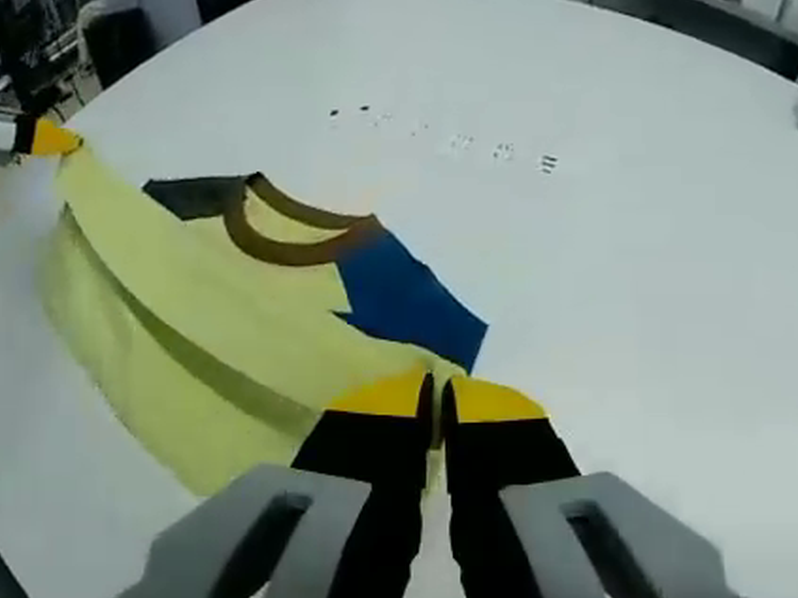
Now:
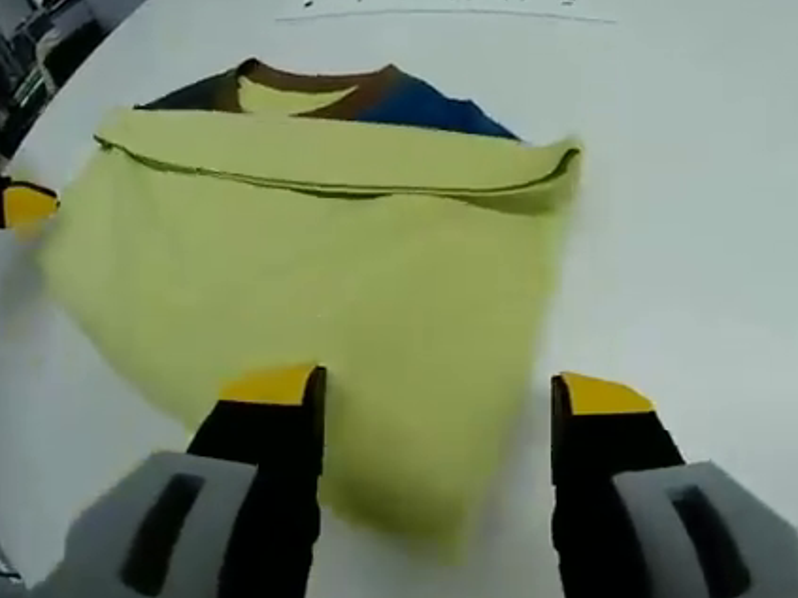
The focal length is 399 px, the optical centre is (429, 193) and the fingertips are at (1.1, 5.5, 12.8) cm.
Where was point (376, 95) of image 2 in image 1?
[353, 245]
